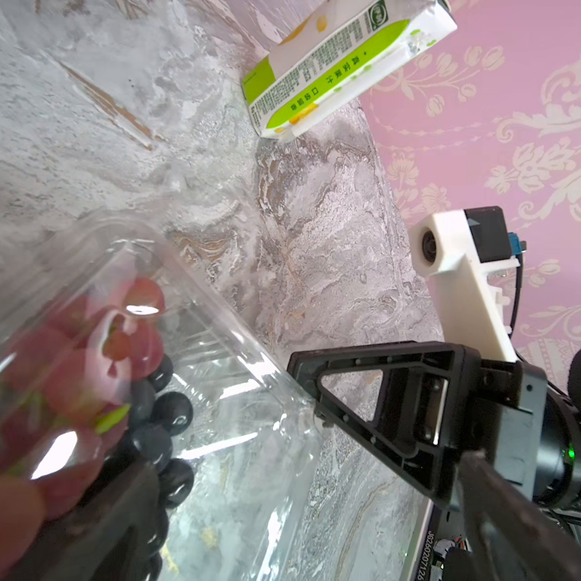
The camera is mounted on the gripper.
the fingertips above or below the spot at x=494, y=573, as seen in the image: Above.
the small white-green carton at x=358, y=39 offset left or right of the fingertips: Right by 3 cm.
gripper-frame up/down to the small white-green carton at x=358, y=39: Up by 12 cm.
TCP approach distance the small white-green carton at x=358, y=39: 17 cm.
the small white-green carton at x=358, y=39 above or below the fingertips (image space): Above.
